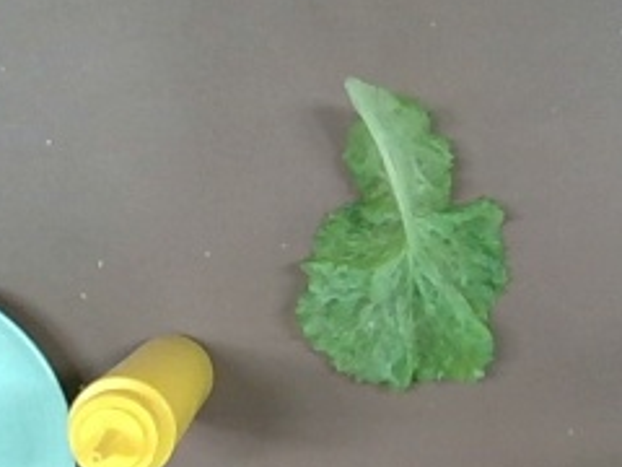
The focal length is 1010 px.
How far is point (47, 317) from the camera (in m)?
0.569
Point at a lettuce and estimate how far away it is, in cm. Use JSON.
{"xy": [403, 250], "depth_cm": 54.5}
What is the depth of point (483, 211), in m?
0.548
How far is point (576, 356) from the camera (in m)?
0.570
